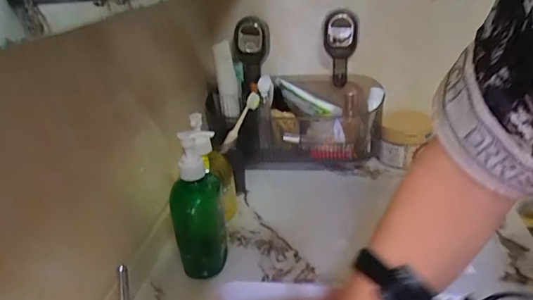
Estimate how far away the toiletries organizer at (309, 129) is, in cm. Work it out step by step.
Opposite edges: (243, 126), (382, 118)
Actual size across the line of sight ≈ 25.8 cm
Size in pixels = √((382 - 243)² + (126 - 118)²) = 139 px
Focal length ≈ 420 px
Depth = focal length · actual size / size in pixels = 420 · 25.8 / 139 = 78.0 cm
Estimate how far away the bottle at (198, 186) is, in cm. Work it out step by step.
Opposite edges: (190, 114), (212, 277)
Actual size across the line of sight ≈ 20.6 cm
Size in pixels = √((212 - 190)² + (277 - 114)²) = 164 px
Depth = focal length · actual size / size in pixels = 420 · 20.6 / 164 = 52.8 cm
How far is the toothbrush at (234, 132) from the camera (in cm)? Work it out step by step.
Opposite edges: (257, 93), (223, 154)
Actual size across the line of sight ≈ 11.7 cm
Size in pixels = √((257 - 223)² + (154 - 93)²) = 70 px
Depth = focal length · actual size / size in pixels = 420 · 11.7 / 70 = 70.2 cm
